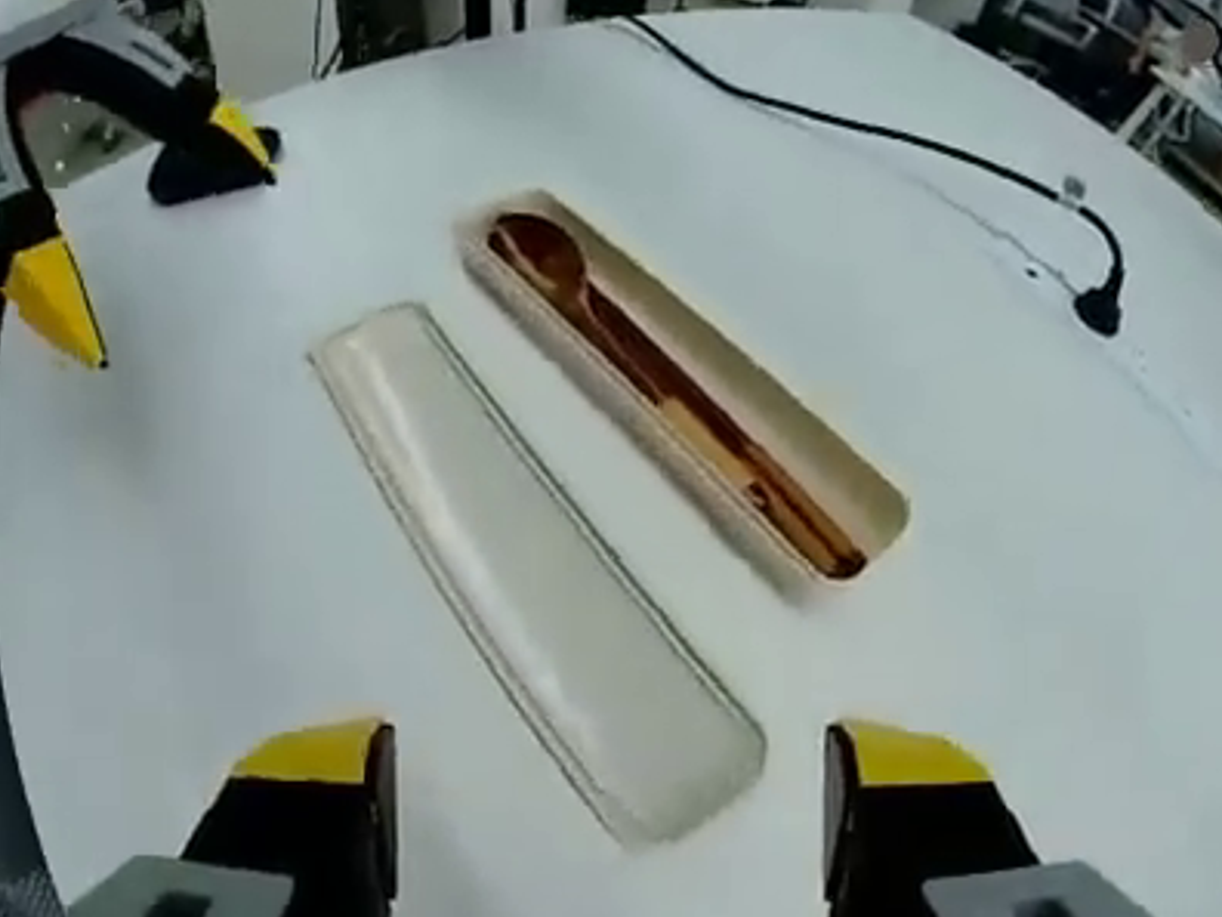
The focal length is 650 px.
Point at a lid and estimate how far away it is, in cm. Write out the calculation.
Position in the image: (532, 560)
Endpoints: (460, 627), (590, 522)
Size in pixels = √((590 − 460)² + (627 − 522)²) = 167 px
Real size ≈ 5.8 cm
Depth = focal length × real size / size in pixels = 650 × 5.8 / 167 = 22.6 cm
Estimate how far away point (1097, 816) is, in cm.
15.9
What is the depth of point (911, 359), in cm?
29.1
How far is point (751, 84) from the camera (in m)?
0.488
